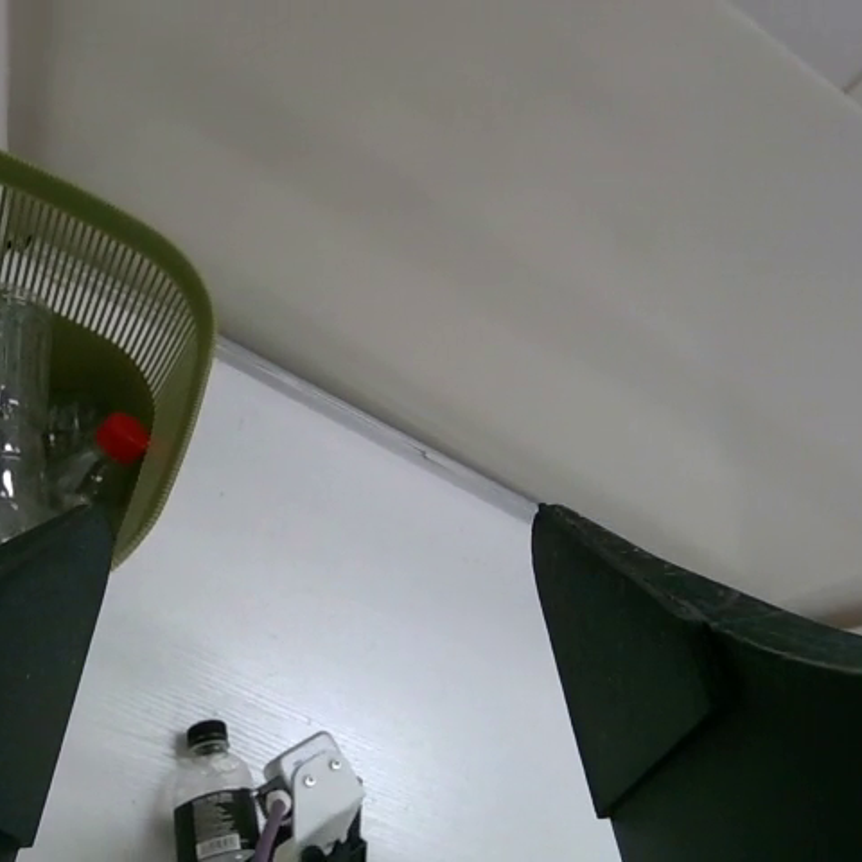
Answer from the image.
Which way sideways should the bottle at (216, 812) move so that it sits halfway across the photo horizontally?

right

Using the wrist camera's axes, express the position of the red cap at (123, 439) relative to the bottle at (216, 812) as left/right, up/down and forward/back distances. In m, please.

left: 0.047, up: 0.269, back: 0.060

